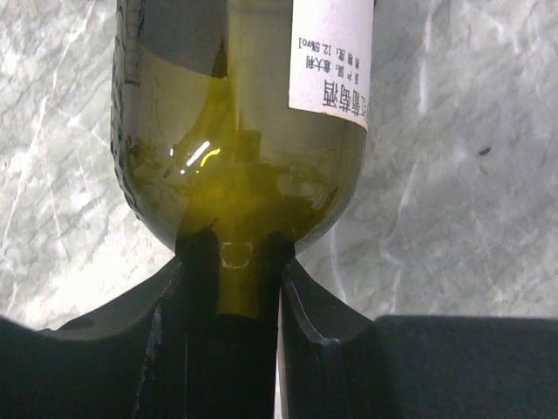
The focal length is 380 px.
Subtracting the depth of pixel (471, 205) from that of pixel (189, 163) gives -98 mm.
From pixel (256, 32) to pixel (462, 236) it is 147 mm.
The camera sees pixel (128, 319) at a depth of 76 mm.
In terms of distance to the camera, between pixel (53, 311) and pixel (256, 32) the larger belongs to pixel (53, 311).
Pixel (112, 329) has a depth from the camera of 68 mm.
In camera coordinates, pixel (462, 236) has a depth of 186 mm.
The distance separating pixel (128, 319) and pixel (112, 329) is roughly 8 mm.
